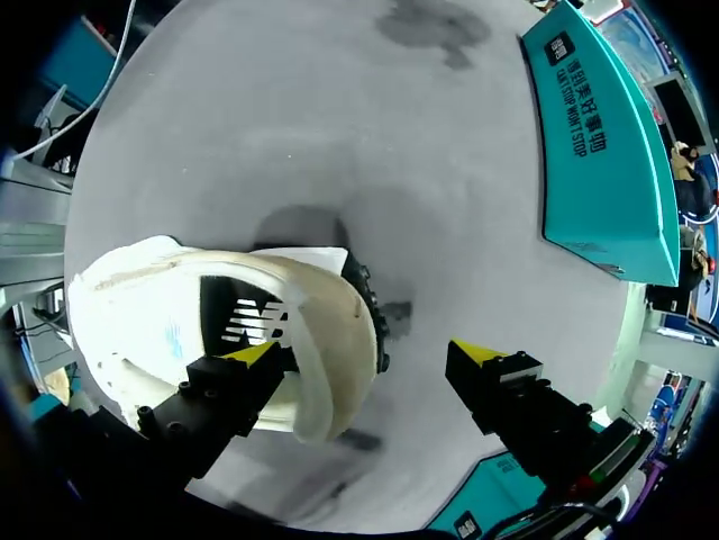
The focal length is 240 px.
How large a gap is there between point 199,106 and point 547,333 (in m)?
0.44

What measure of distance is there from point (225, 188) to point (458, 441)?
0.34 meters

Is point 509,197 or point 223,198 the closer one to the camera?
point 223,198

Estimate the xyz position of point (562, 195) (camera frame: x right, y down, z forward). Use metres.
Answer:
(0.201, -0.065, 0.174)

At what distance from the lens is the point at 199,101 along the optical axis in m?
0.15

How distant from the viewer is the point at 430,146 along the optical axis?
18.2 centimetres

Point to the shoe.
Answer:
(140, 309)

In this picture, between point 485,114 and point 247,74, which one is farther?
point 485,114

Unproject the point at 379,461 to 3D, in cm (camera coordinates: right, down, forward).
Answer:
(1.5, 21.4, 18.3)

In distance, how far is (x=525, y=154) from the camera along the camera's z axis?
19.7 cm

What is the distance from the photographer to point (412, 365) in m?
0.18

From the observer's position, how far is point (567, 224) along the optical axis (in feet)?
0.55

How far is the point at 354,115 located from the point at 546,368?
34.9cm

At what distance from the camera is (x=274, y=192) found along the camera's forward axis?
167 millimetres

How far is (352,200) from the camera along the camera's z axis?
0.574ft

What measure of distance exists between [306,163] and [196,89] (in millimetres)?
163

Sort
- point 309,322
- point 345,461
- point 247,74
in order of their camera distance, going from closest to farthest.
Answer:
point 309,322
point 247,74
point 345,461

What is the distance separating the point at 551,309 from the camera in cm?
20.5
